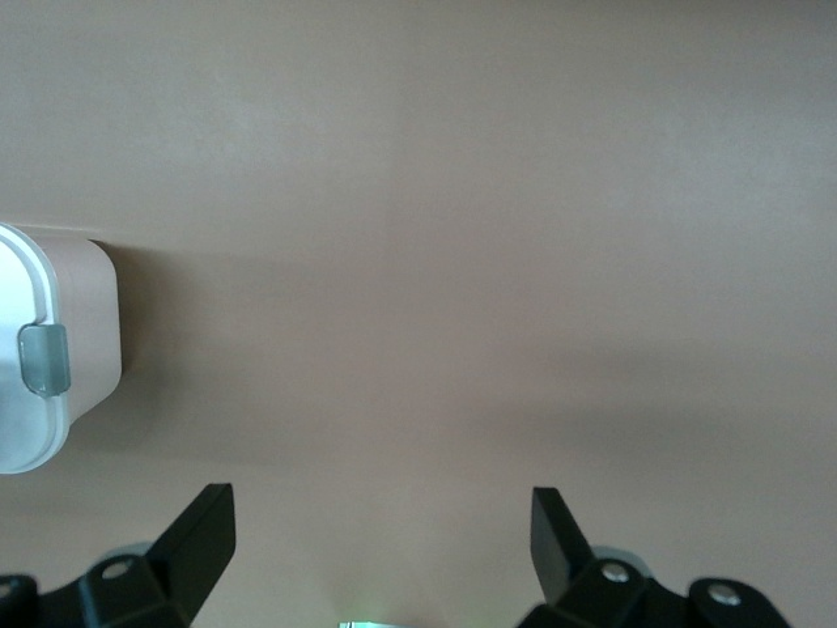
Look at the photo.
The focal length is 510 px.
> To line the tool tip up with the lid, do you move up or down in the image? Reply in plain English.
In the camera picture, the vertical way to aim at the lid is up.
> What lateral offset do the fingertips have to make up to be aligned with the lid? No need to be exact. Reply in plain English.
Compared with the fingertips, the lid sits off to the side by 13 in left.
> Along the gripper's pointing direction, would the lid lie beyond a 27 in advance? (yes/no)
No.
